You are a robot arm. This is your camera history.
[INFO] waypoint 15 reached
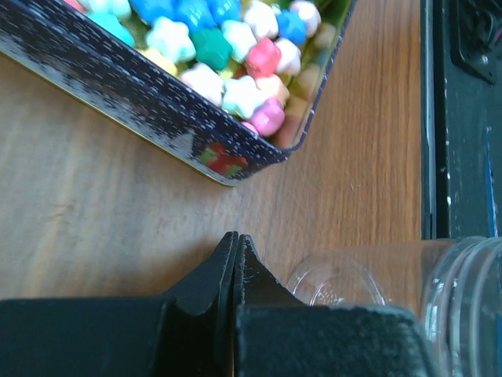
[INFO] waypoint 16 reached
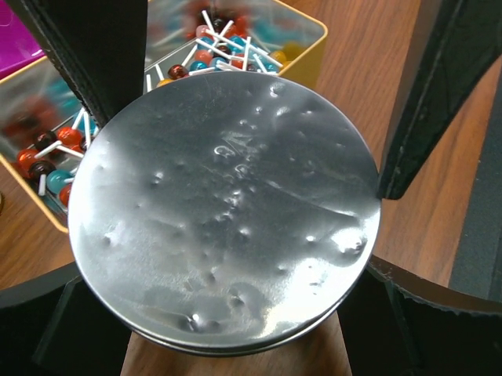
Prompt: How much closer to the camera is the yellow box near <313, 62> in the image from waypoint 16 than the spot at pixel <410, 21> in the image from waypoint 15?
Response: 11.0cm

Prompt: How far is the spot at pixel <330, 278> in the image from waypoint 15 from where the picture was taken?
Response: ~18.5cm

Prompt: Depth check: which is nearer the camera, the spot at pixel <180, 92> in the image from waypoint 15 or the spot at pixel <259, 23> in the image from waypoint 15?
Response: the spot at pixel <180, 92> in the image from waypoint 15

